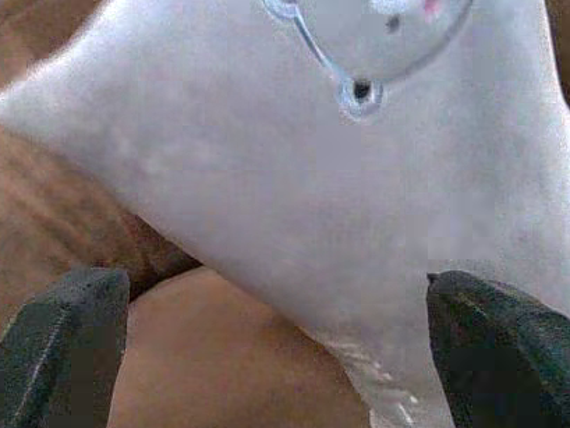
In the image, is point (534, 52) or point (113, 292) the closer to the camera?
point (113, 292)

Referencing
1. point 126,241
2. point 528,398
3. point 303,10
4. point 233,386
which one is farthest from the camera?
point 126,241

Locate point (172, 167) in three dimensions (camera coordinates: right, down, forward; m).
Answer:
(-0.057, -0.023, 0.281)

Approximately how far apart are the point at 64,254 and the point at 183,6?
15.76 inches

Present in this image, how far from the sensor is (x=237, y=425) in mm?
482

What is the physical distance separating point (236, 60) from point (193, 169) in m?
0.060

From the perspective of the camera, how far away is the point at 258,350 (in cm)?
54.7

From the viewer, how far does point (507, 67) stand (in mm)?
277

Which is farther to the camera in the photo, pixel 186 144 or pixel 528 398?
pixel 186 144

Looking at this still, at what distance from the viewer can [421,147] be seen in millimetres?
282

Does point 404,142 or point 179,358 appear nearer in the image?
point 404,142

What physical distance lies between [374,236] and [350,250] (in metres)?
0.015

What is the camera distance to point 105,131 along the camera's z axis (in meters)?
0.274

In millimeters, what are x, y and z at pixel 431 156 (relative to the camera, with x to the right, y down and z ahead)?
(71, -28, 286)

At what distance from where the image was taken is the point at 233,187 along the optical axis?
286mm

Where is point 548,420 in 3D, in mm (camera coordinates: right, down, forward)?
(31, 25, 69)

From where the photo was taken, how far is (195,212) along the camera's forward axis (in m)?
0.297

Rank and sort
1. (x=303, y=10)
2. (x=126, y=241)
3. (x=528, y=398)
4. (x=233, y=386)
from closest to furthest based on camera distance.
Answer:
1. (x=528, y=398)
2. (x=303, y=10)
3. (x=233, y=386)
4. (x=126, y=241)

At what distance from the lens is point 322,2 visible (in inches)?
9.45

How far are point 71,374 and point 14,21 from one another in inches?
23.84

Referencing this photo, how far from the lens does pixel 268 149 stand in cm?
27.3

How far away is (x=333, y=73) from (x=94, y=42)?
11.2cm

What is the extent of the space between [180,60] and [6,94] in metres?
0.103
